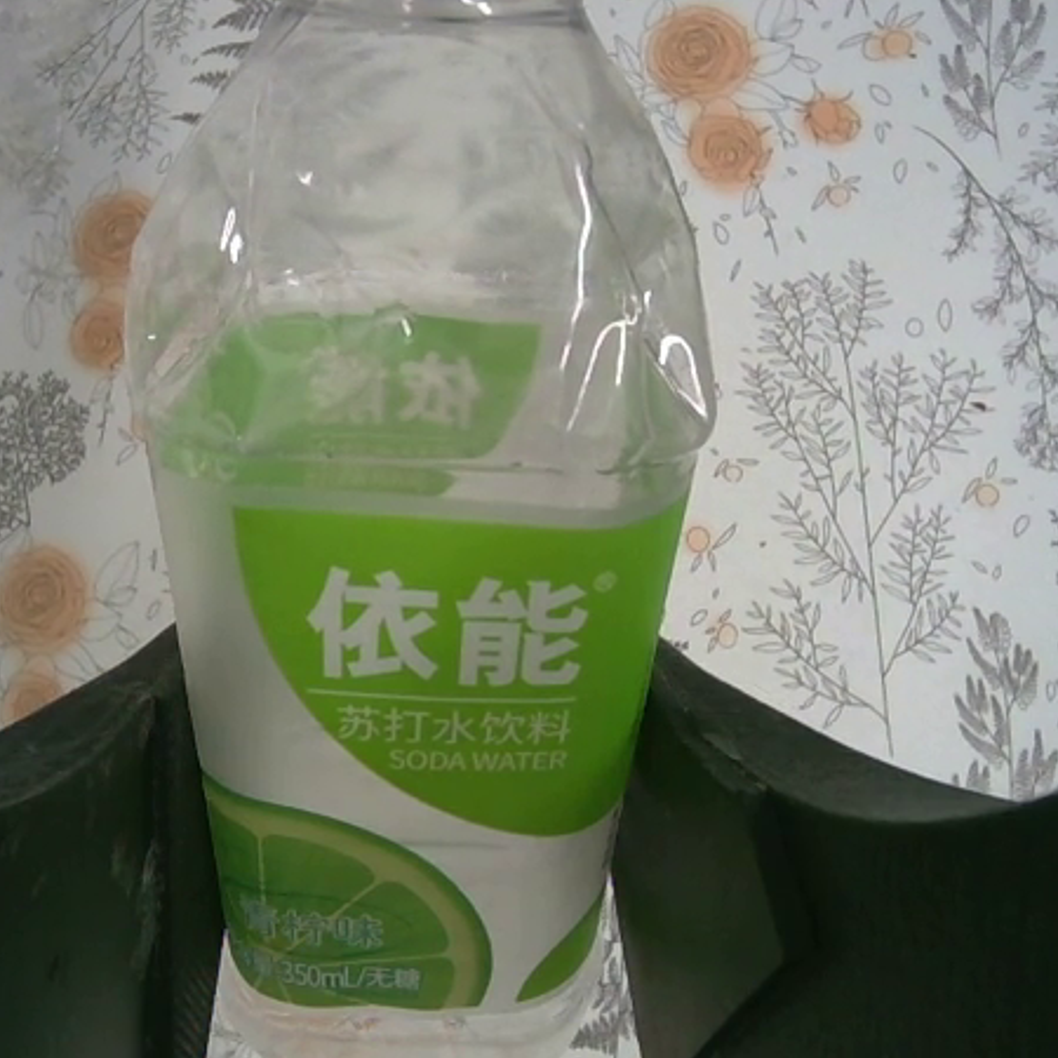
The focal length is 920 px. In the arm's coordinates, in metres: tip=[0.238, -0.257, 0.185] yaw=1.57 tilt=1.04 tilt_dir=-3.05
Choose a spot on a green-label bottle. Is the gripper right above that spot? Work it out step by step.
Green-label bottle: at (431, 638)
Spot straight below the gripper: (417, 614)
Gap right in the image ≈ 0.011 m
Gap up in the image ≈ -0.005 m
Image right, in the arm's axes = (cos(yaw), sin(yaw)) = (cos(1.57), sin(1.57)) = (0.001, 1.000)
Image up, in the arm's axes = (-sin(yaw), cos(yaw)) = (-1.000, 0.001)
Move = gap right × image right + gap up × image up = 0.011 × (0.001, 1.000) + (-0.005) × (-1.000, 0.001) = (0.005, 0.011) m
Goal = tip + move = (0.238, -0.257) + (0.005, 0.011) = (0.243, -0.246) m
Length of the move = √(0.005² + 0.011²) = 0.012 m
Lined up (within 0.02 m)? 0.012 < 0.02, so yes
